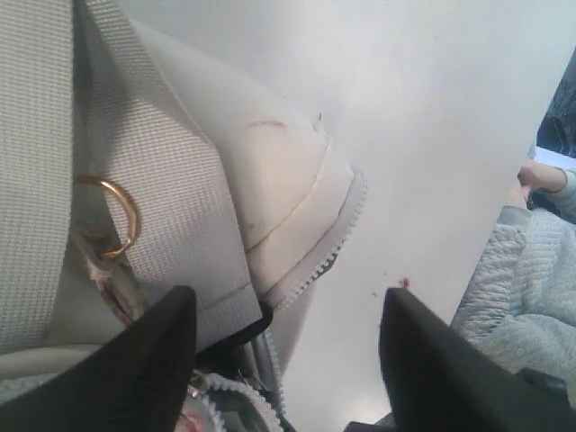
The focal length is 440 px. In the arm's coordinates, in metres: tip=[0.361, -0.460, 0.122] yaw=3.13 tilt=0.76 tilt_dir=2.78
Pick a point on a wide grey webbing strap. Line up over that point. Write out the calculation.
Wide grey webbing strap: at (148, 148)
Spot straight below the gripper: (185, 221)
Error right in the picture ≈ -0.005 m
Error up in the picture ≈ 0.027 m
Picture right, in the arm's axes = (cos(yaw), sin(yaw)) = (cos(3.13), sin(3.13)) = (-1.000, 0.012)
Picture up, in the arm's axes = (-sin(yaw), cos(yaw)) = (-0.012, -1.000)
Move = error right × picture right + error up × picture up = -0.005 × (-1.000, 0.012) + 0.027 × (-0.012, -1.000) = (0.005, -0.027) m
Target = tip + move = (0.361, -0.460) + (0.005, -0.027) = (0.366, -0.487) m
Length of the move = √(0.005² + (-0.027)²) = 0.027 m
Lined up to begin with (within 0.02 m)? 0.027 ≥ 0.02, so no
